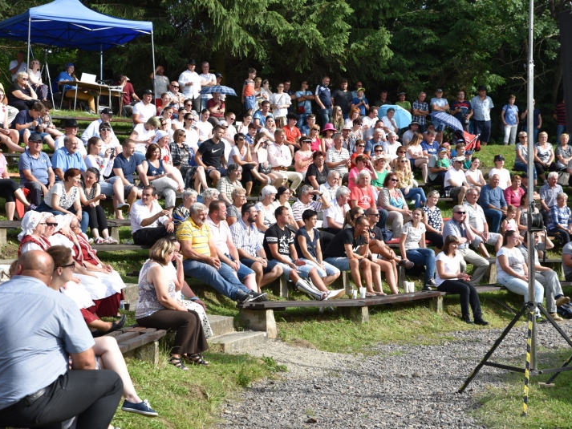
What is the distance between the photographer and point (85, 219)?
963 centimetres

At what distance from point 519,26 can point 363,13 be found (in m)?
4.21

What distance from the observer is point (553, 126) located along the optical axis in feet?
75.7

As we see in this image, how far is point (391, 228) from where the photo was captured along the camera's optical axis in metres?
12.3

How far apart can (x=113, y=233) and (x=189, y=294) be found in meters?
2.56

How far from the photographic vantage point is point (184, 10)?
18.7m

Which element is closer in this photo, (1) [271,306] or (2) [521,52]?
(1) [271,306]

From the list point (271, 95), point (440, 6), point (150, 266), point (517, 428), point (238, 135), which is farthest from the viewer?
point (440, 6)

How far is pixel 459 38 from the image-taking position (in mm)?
21763

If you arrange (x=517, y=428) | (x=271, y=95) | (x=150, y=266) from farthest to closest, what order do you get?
(x=271, y=95)
(x=150, y=266)
(x=517, y=428)

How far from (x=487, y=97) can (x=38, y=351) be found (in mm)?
17076

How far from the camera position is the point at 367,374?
7313 mm

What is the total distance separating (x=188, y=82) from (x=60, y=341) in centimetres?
1345

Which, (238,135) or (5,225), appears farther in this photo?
(238,135)

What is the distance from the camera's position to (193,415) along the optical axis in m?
5.56

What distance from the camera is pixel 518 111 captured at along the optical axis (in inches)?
918

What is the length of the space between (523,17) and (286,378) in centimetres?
1668

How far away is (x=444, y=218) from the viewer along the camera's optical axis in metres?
14.1

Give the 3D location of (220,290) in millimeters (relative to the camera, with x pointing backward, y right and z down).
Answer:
(-8755, -745, 863)

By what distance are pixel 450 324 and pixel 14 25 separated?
36.0 feet

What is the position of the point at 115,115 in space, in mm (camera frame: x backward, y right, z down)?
(-19516, -4303, -2496)

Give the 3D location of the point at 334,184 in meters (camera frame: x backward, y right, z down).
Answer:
(-12.47, 0.79, -0.48)
